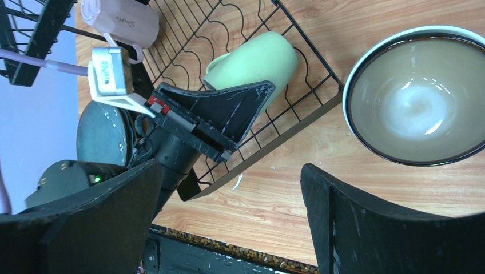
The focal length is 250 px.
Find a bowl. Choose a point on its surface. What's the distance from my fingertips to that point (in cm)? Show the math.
Where the fingertips would meet: at (230, 165), depth ~ 14.9 cm
Bowl: at (414, 103), depth ~ 24.3 cm
Forward = object depth - fingertip depth = 24.3 - 14.9 = 9.4 cm
Right of the fingertips ~ 18.1 cm
Down from the fingertips ~ -5.1 cm
Distance = sqrt(forward**2 + right**2 + down**2) = sqrt(9.4**2 + 18.1**2 + (-5.1)**2) = 21.0 cm
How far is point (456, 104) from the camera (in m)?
0.21
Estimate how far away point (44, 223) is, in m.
0.06
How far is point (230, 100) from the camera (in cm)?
25.7
